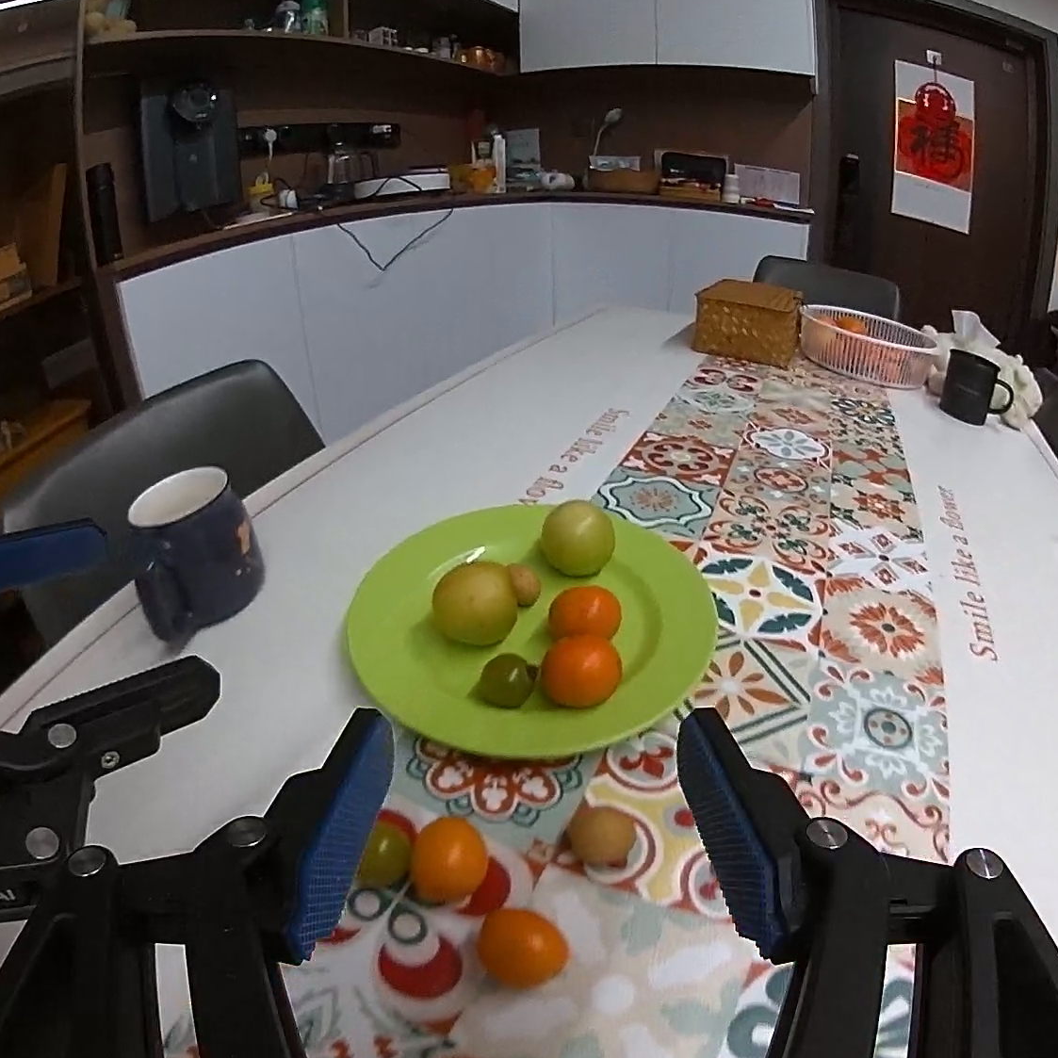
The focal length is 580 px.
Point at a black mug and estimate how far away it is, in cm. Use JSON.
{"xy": [968, 387], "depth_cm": 65.1}
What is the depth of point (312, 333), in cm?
109.3
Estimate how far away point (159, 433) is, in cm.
47.4
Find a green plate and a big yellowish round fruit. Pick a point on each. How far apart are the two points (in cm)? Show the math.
Green plate: at (414, 672), depth ≈ 31.3 cm
Big yellowish round fruit: at (471, 599), depth ≈ 31.3 cm
Difference in the image plane ≈ 5.2 cm
Depth difference = 31.3 − 31.3 = 0.0 cm
Straight-line distance = √(difference in the image plane² + depth difference²) = √(5.2² + 0.0²) = 5.2 cm
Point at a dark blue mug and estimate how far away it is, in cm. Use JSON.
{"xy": [194, 536], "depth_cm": 32.5}
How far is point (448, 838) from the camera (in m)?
0.21
